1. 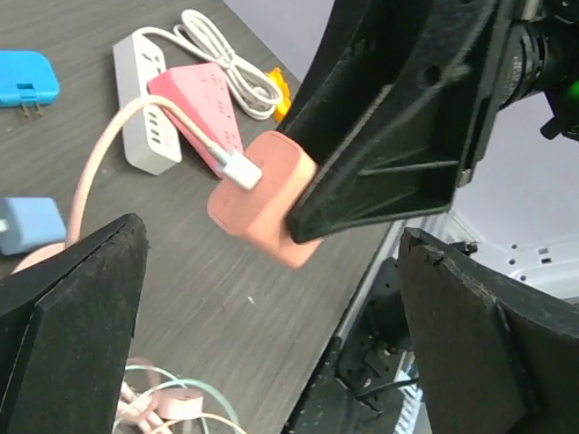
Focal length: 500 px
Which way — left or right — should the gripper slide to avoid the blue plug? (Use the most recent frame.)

Right.

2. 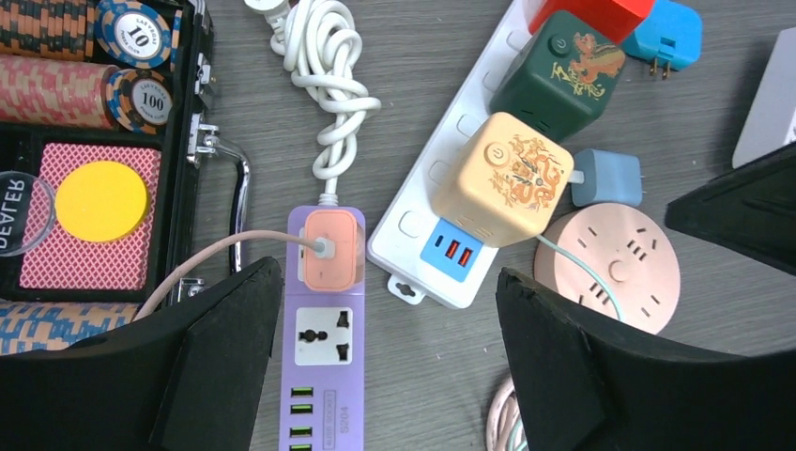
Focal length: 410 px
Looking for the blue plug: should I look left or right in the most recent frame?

Right.

